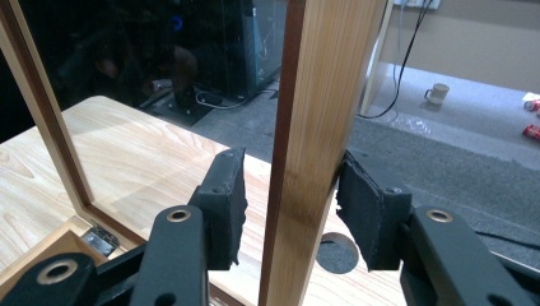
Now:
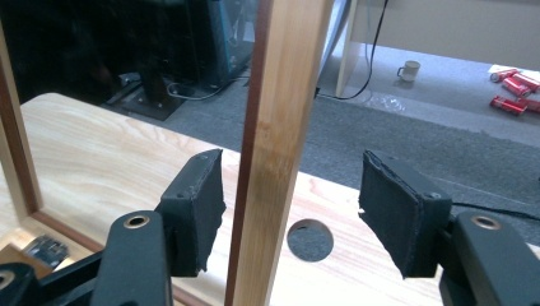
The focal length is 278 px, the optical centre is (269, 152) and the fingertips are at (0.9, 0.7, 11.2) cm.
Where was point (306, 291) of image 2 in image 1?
[331, 301]
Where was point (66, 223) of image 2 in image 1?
[115, 218]
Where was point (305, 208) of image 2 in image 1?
[332, 222]
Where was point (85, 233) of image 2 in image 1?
[131, 228]
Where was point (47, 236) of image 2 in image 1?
[100, 227]
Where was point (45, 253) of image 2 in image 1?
[98, 241]
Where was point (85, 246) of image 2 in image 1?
[132, 240]
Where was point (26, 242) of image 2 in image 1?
[82, 231]
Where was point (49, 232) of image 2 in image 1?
[101, 225]
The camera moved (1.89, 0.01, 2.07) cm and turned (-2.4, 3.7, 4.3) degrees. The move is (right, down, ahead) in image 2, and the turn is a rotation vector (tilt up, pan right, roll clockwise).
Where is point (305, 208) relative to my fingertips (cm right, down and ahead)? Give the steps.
In image 1: (332, 222)
Lens distortion: small, but the shift is too small to rely on once the turn is undone
Depth ≈ 32.7 cm
Right of the camera = (x - centre x) · depth / focal length = (305 - 269) · 32.7 / 278 = 4.2 cm
Down from the camera = (y - centre y) · depth / focal length = (208 - 152) · 32.7 / 278 = 6.6 cm
From the fingertips = (right, down, depth) - fingertips = (4.2, 6.6, 32.7) - (0.9, 0.7, 11.2) = (3.3, 5.9, 21.5) cm
If I closed now, would that point be between the fingertips? no
